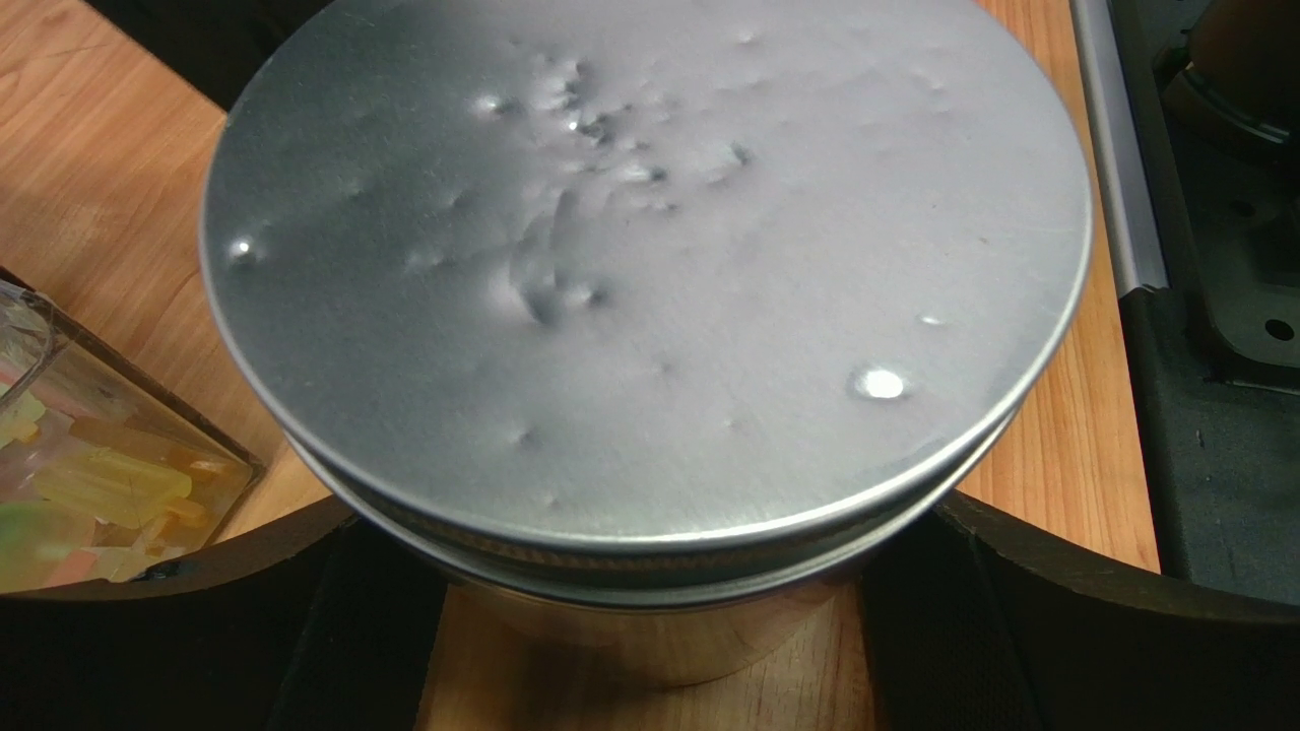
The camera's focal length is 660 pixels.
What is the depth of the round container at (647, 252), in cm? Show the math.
Physical span ≈ 6.9 cm
Edges: (226, 341), (1058, 341)
Span in pixels = 1058 − 226 = 832 px
Distance = focal length × physical span / span in pixels = 660 × 6.9 / 832 = 5.5 cm
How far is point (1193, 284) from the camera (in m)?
0.170
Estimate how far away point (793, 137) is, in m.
0.065
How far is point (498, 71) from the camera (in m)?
0.070
